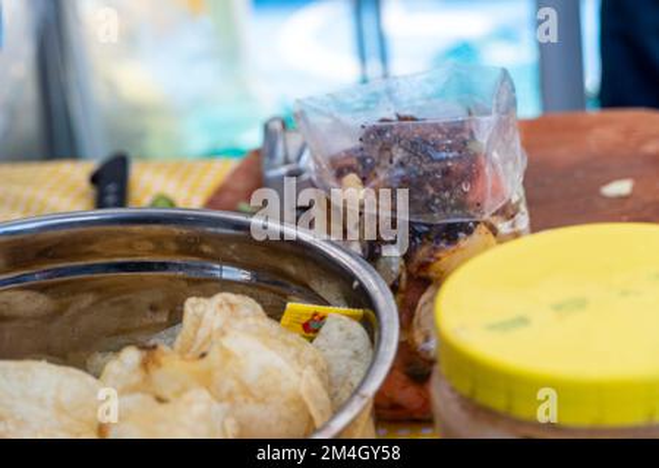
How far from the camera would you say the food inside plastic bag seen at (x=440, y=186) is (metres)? 0.863 m.
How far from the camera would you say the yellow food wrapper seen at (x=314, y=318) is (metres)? 0.790 m.
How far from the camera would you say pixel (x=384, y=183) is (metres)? 0.876 m.
